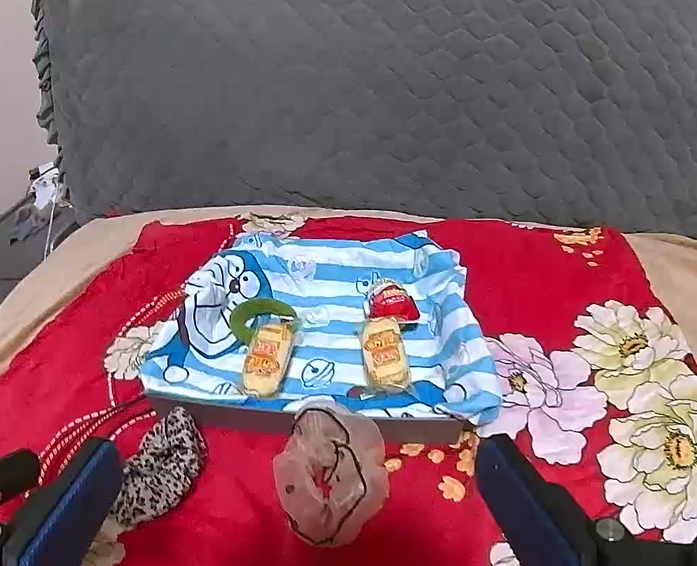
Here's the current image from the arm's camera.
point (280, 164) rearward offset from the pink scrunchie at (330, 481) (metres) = 0.441
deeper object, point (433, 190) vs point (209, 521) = point (433, 190)
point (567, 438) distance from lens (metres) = 0.327
